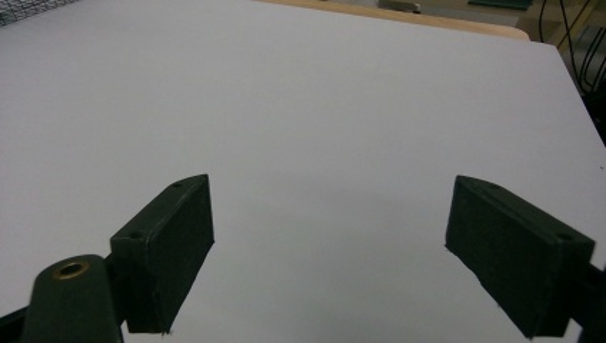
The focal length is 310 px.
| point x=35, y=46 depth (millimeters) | 326 |
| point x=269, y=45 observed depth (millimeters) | 337 |
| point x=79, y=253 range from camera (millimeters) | 158 |
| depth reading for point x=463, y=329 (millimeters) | 138 |
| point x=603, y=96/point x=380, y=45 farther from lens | point x=603, y=96 |
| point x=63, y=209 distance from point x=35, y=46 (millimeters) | 256 |
